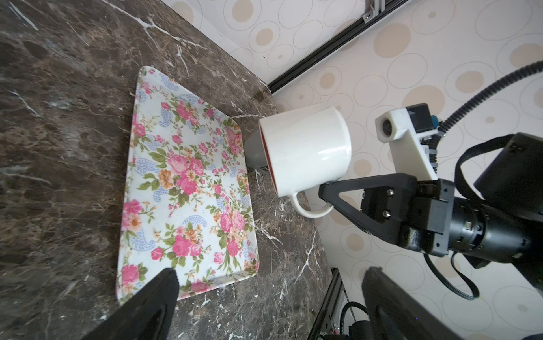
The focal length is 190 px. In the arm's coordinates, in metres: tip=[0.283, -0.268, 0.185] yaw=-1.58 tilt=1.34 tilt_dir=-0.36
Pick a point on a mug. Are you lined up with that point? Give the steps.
Mug: pixel (306, 138)
Going straight down, the gripper lands at: (107, 307)
Gap right in the picture: about 0.035 m
Gap up in the picture: about 0.115 m
Picture right, in the arm's axes = (cos(yaw), sin(yaw)) = (cos(-1.58), sin(-1.58)) = (-0.009, -1.000)
Picture up, in the arm's axes = (-sin(yaw), cos(yaw)) = (1.000, -0.009)
Move = gap right * picture right + gap up * picture up = 0.035 * (-0.009, -1.000) + 0.115 * (1.000, -0.009) = (0.115, -0.036) m
Target = tip + move = (0.283, -0.268) + (0.115, -0.036) = (0.398, -0.304) m
Distance to move = sqrt(0.115^2 + (-0.036)^2) = 0.121 m
Lined up (within 0.02 m)? 0.121 >= 0.02, so no
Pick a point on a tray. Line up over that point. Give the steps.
Tray: pixel (187, 225)
Going straight down, the gripper lands at: (107, 307)
Gap right in the picture: about 0.054 m
Gap up in the picture: about 0.091 m
Picture right, in the arm's axes = (cos(yaw), sin(yaw)) = (cos(-1.58), sin(-1.58)) = (-0.009, -1.000)
Picture up, in the arm's axes = (-sin(yaw), cos(yaw)) = (1.000, -0.009)
Move = gap right * picture right + gap up * picture up = 0.054 * (-0.009, -1.000) + 0.091 * (1.000, -0.009) = (0.091, -0.055) m
Target = tip + move = (0.283, -0.268) + (0.091, -0.055) = (0.374, -0.323) m
Distance to move = sqrt(0.091^2 + (-0.055)^2) = 0.106 m
Lined up to begin with (within 0.02 m)? 0.106 >= 0.02, so no
